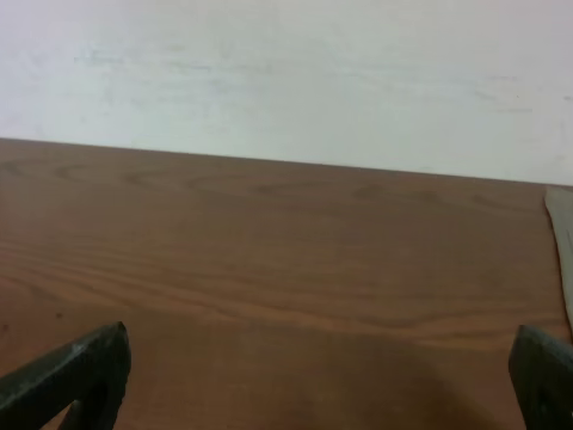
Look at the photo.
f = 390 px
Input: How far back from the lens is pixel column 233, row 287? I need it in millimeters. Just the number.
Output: 369
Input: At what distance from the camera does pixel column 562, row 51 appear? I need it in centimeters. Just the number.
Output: 47.2
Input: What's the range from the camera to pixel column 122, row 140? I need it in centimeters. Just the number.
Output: 67.6
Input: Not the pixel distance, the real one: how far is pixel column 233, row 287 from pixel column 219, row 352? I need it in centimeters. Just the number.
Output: 7.6
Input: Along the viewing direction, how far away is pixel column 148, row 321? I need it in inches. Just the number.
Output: 13.1
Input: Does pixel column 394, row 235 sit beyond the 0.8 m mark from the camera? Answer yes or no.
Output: no
